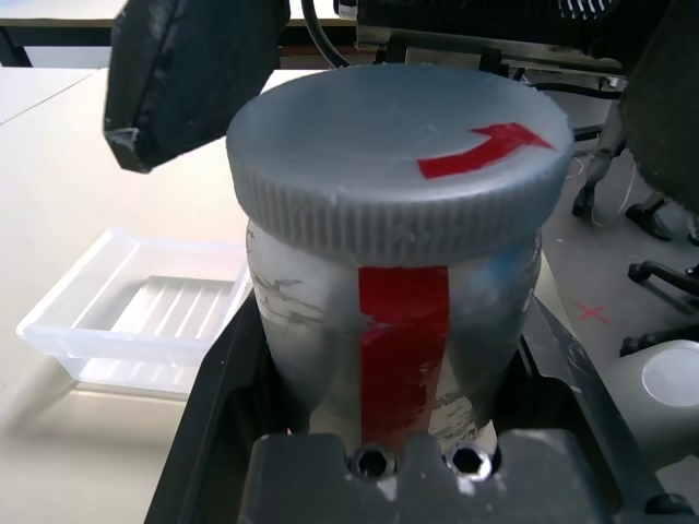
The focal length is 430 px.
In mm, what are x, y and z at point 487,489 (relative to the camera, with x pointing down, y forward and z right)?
(30, 56, 18)

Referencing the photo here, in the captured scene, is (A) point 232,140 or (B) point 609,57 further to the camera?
(B) point 609,57

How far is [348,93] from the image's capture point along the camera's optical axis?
3.01 inches

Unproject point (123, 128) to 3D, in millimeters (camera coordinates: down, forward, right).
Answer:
(-23, 71, -38)

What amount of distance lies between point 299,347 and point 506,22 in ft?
0.338

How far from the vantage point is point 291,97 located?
7.6cm

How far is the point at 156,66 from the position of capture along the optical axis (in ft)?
0.228

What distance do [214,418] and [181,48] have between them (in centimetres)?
6.2

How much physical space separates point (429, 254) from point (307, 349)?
1.11 inches

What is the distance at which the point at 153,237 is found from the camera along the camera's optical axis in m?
0.334

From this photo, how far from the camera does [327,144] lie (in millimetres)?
62

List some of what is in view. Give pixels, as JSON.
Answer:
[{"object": "clear box", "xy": [141, 318]}]

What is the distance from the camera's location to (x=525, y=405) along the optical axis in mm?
81

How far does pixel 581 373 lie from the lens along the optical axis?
0.076 meters

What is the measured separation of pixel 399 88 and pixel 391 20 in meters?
0.057

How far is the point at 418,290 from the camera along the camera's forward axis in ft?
0.201

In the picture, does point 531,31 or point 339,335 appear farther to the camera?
point 531,31
